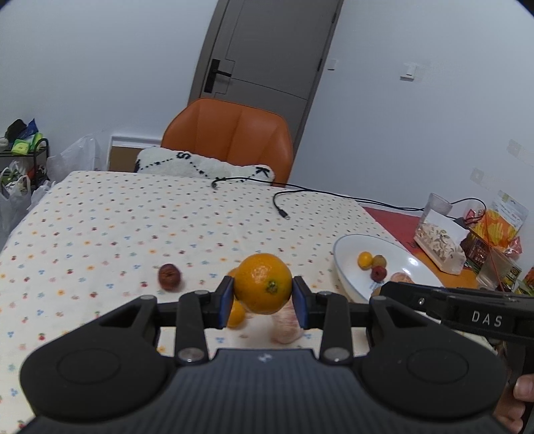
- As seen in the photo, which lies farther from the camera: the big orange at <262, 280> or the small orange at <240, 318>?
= small orange
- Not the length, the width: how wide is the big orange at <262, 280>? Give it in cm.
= 3.6
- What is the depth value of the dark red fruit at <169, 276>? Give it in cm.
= 23.0
